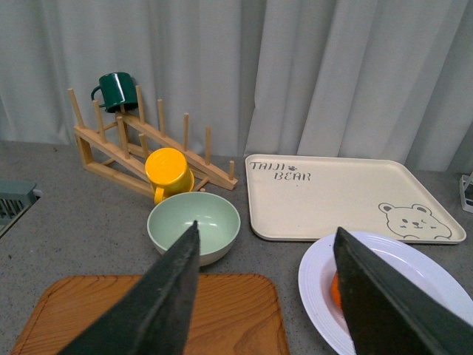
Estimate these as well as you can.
* **gripper advance to level with the mint-green bowl at 214,214:** 12.6in
* **lateral move to align with the wooden cutting board at 147,318:** 1.1in left
* **the mint-green bowl at 214,214 horizontal offset from tool tip:** 1.8in left
